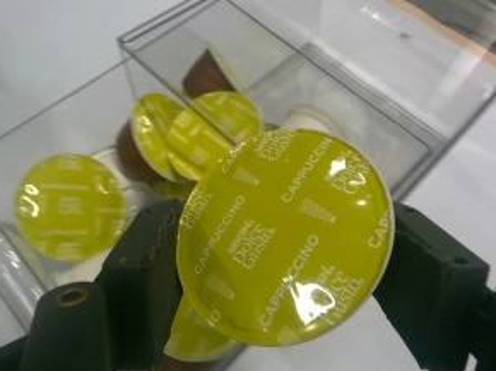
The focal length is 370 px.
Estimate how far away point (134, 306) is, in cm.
6.8
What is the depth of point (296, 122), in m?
0.210
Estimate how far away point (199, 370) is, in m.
0.140
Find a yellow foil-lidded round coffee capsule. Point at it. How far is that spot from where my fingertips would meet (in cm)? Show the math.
Where the fingertips would meet: pixel (271, 233), depth ≈ 11.2 cm
Yellow foil-lidded round coffee capsule: pixel (70, 200), depth ≈ 17.8 cm
Forward = object depth − fingertip depth = 17.8 − 11.2 = 6.6 cm
Right of the fingertips ≈ -9.1 cm
Down from the fingertips ≈ -1.1 cm
Distance = √(forward² + right² + down²) = √(6.6² + (-9.1)² + (-1.1)²) = 11.3 cm
